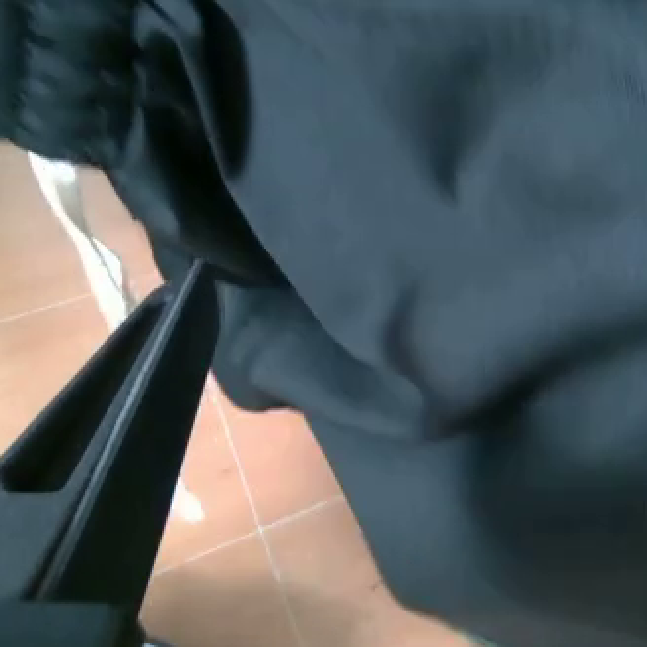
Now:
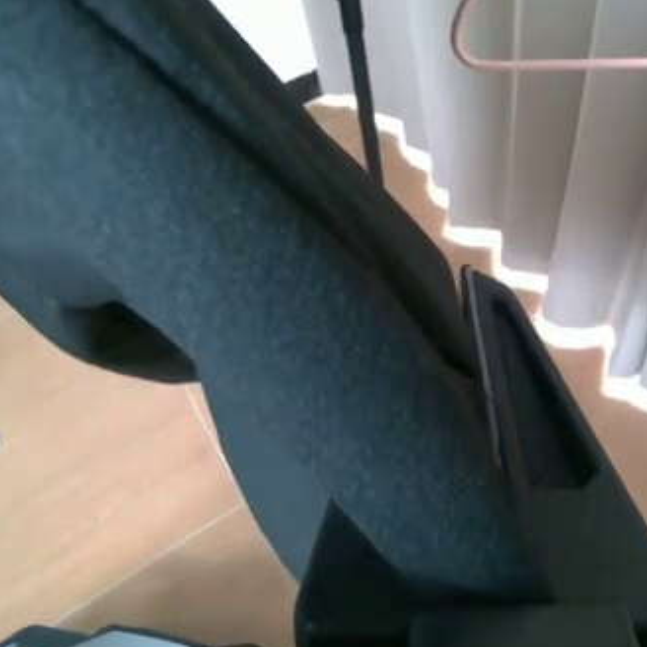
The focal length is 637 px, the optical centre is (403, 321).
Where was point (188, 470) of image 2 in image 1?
[210, 488]
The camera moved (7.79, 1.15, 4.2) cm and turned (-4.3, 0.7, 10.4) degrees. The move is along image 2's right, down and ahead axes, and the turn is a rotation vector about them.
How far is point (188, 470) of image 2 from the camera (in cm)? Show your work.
Same point in image 1: (210, 488)
Lens distortion: small
Without the rotation = (210, 488) rotated by (4.3, -0.7, -10.4) degrees = (234, 471)
Parallax in x = 234 - 188 = 46 px
Pixels from centre = 234 - 403 = -169 px
Depth = (focal length * move right - pixels from centre * move ahead) / parallax = (637 * 7.79 - (-169) * 4.2) / 46 = (4962.23 - (-709.8)) / 46 = 5672.03 / 46 = 123.3 cm
